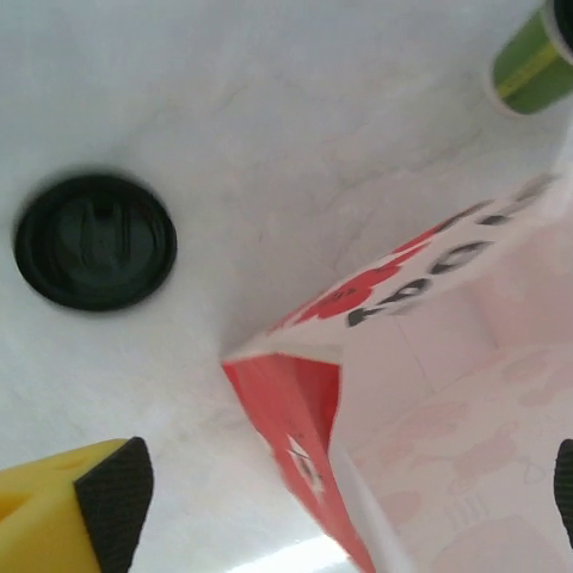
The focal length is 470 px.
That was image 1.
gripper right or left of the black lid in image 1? right
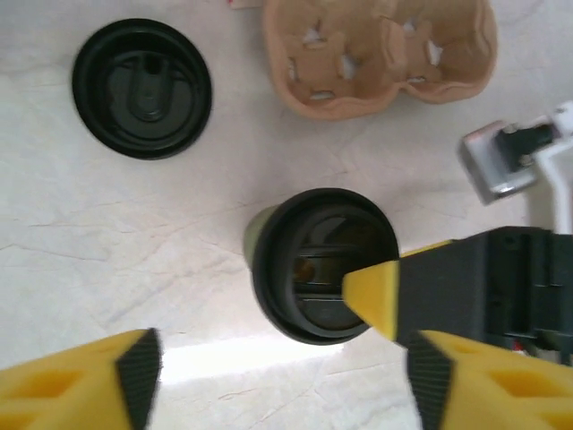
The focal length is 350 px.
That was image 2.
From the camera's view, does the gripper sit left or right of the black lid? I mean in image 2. right
